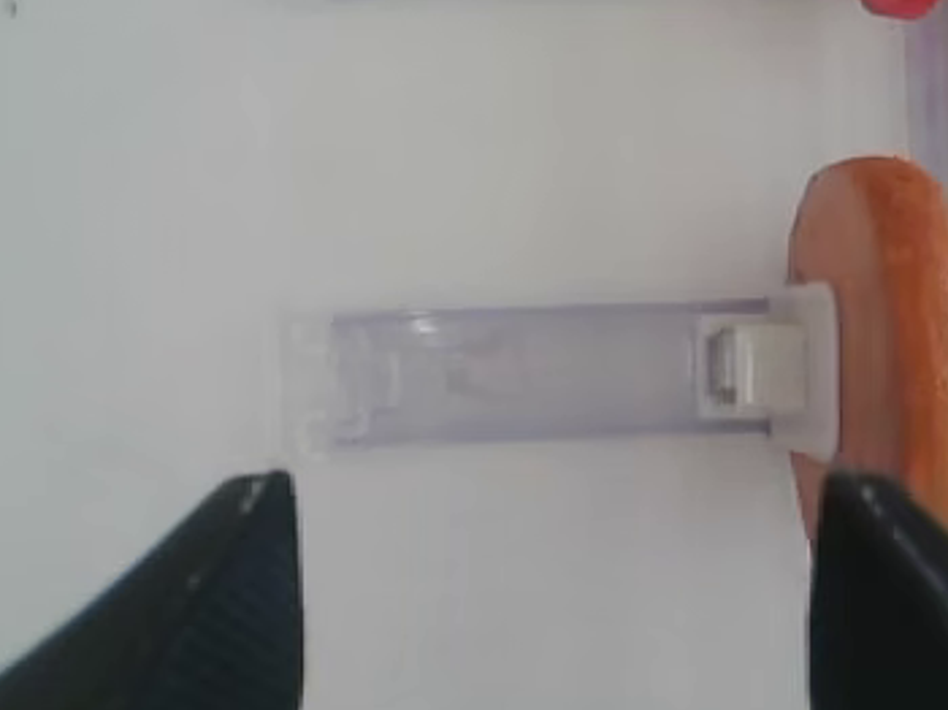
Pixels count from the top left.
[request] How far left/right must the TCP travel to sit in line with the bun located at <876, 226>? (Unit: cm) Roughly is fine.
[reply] right 6 centimetres
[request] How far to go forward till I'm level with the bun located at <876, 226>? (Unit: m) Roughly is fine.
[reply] approx. 0.14 metres
